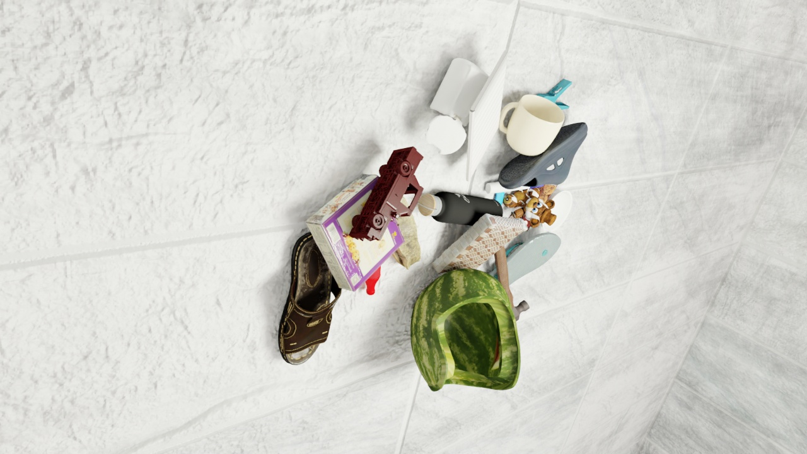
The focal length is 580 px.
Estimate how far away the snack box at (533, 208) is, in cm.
135.0
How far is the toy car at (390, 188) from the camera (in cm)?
94.2
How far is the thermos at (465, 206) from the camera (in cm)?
115.5
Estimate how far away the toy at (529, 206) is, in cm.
128.8
